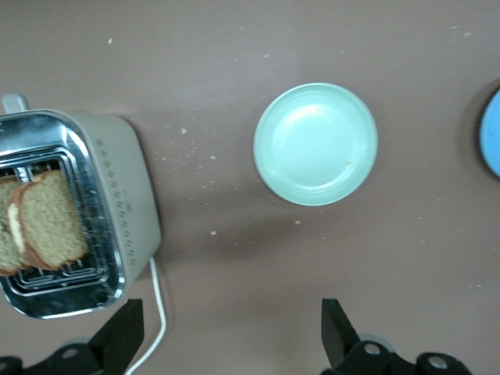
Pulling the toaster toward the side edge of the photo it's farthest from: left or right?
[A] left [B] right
B
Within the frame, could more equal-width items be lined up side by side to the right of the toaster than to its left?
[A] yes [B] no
A
